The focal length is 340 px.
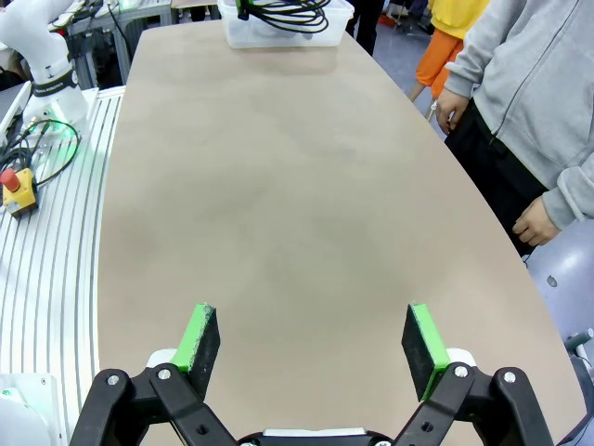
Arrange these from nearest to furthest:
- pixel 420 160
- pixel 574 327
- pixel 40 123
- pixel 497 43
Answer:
pixel 420 160
pixel 497 43
pixel 40 123
pixel 574 327

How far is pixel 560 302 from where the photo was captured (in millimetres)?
1459

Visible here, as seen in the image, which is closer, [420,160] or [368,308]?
[368,308]

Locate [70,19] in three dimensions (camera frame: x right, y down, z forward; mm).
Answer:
(-1285, -1199, 1255)

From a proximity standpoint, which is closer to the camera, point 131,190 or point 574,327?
point 131,190

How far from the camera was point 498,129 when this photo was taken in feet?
2.025

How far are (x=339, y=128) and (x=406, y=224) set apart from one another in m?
0.219

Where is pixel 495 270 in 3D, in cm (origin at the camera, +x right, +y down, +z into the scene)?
(28.6, 5.5, 42.9)

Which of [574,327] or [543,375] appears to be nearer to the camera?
[543,375]

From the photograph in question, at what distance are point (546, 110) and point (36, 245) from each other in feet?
3.408

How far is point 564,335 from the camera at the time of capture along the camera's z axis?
4.418 ft

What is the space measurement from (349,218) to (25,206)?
667 mm

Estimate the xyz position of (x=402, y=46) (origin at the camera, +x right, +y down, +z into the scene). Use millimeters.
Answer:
(1132, -2052, 3160)

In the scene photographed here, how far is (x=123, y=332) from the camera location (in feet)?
1.067

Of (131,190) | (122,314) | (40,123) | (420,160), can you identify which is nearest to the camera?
(122,314)

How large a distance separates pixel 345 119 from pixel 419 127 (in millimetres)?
153

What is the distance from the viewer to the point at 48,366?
1.321 ft

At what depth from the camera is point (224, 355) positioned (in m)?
0.328

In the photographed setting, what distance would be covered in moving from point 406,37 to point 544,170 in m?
3.711

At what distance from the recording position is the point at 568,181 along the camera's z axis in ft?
1.591

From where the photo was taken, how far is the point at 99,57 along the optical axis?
1.958 meters

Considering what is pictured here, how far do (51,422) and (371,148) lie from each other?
0.693 metres

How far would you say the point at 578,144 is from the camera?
1.490ft
